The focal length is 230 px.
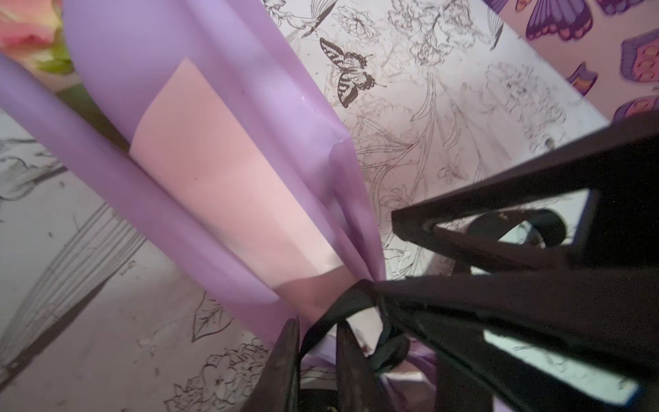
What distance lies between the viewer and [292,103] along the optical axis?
0.131m

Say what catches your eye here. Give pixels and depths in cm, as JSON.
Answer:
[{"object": "black ribbon", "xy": [356, 296], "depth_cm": 8.3}]

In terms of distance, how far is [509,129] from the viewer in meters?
0.293

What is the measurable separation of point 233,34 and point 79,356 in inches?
6.89

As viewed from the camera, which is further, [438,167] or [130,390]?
[438,167]

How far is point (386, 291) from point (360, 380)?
24mm

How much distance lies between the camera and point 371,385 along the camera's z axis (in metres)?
0.061

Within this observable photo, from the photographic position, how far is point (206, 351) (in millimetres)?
137

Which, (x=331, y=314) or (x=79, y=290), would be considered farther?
(x=79, y=290)

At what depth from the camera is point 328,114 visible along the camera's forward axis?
146 millimetres

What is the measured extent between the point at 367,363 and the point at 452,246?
0.194 ft

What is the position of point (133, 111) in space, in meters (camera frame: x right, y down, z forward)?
(-0.072, -0.033, 0.090)

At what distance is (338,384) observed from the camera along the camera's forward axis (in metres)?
0.076

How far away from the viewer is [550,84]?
0.362 meters

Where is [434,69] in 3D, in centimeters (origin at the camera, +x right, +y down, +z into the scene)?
(15.2, -15.9, 29.8)

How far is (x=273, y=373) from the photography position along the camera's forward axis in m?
0.066

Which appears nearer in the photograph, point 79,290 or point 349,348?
point 349,348

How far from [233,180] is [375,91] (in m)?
0.218
